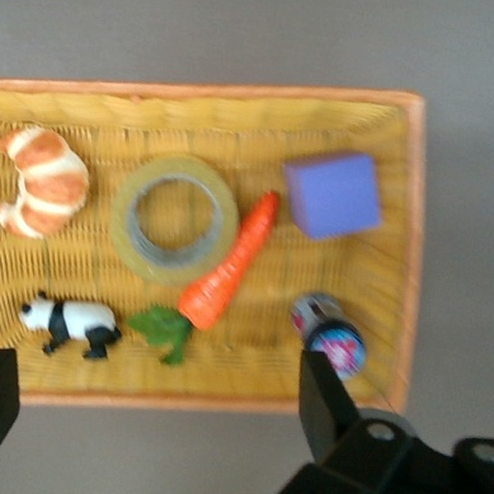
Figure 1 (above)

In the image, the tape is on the left.
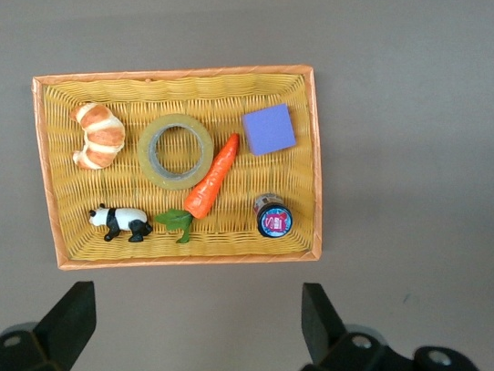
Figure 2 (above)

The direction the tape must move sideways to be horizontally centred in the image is right.
